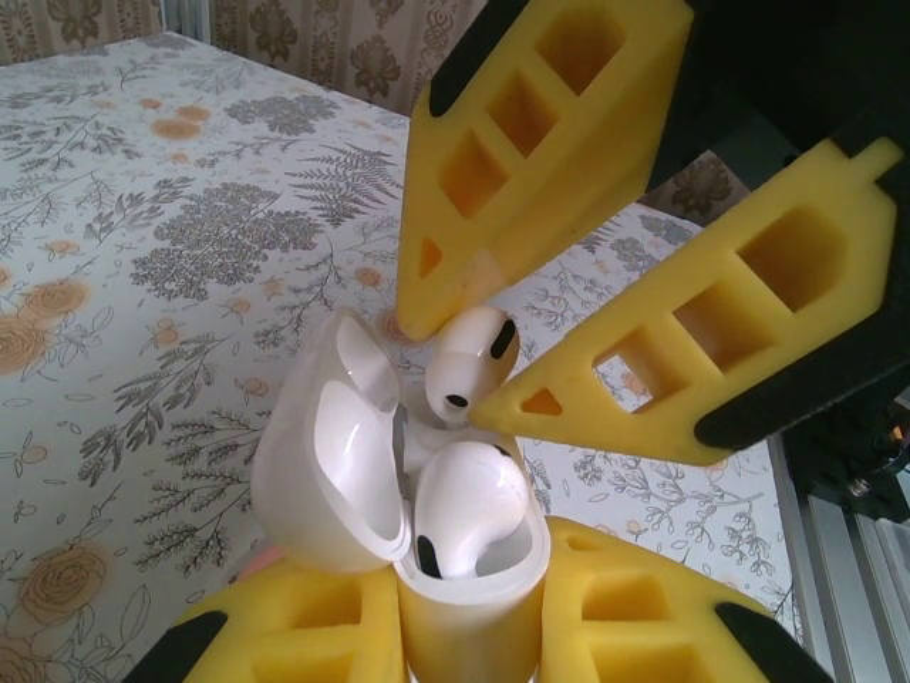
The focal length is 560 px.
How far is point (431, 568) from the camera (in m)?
0.07
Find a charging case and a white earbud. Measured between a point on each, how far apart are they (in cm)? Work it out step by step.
Charging case: pixel (330, 504), depth ≈ 5.9 cm
White earbud: pixel (472, 497), depth ≈ 7.0 cm
Difference across the image ≈ 1.6 cm
Depth difference = 7.0 − 5.9 = 1.1 cm
Straight-line distance = √(difference across the image² + depth difference²) = √(1.6² + 1.1²) = 1.9 cm
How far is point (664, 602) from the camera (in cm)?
6.5
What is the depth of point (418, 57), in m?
0.66
